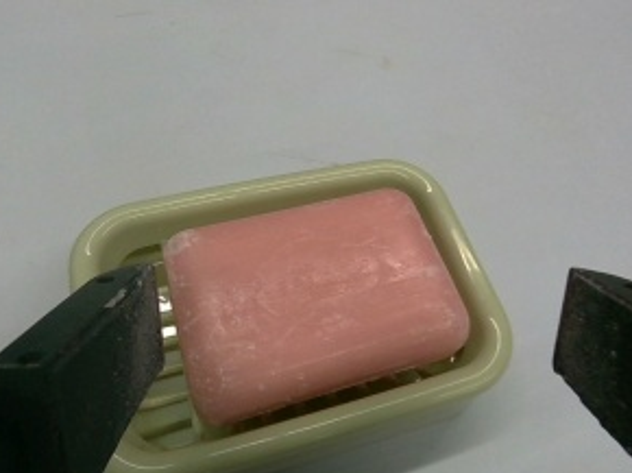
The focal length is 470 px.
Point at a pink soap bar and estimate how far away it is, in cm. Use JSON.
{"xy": [319, 308], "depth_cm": 12.3}
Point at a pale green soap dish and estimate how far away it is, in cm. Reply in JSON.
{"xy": [175, 461], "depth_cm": 11.5}
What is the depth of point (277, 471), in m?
0.145
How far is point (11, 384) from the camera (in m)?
0.060
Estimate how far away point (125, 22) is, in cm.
23.4
